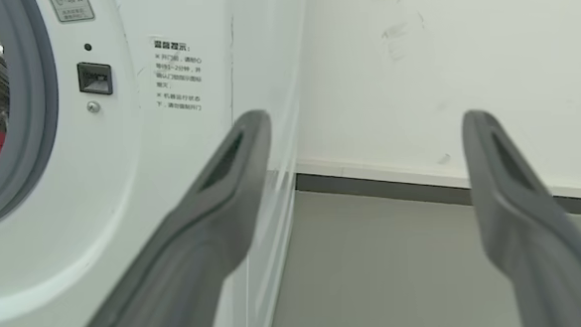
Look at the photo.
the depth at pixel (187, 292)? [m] approx. 0.078 m
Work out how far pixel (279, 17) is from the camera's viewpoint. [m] approx. 0.495 m
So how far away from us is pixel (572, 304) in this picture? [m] approx. 0.068 m
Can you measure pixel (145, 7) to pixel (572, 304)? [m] approx. 0.300 m
